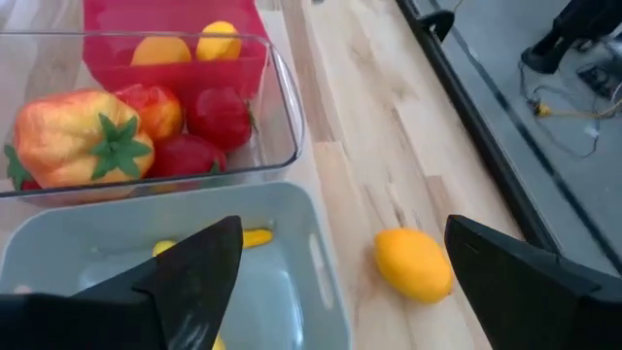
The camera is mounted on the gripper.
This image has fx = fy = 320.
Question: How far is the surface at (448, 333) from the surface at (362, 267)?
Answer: 9.8cm.

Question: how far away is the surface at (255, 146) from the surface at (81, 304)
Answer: 31.4cm.

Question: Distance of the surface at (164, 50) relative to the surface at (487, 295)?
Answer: 35.6cm.

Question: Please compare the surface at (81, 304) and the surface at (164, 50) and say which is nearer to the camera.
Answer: The surface at (81, 304).

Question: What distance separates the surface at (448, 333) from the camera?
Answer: 29.0cm.

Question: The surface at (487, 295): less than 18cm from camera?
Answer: Yes.

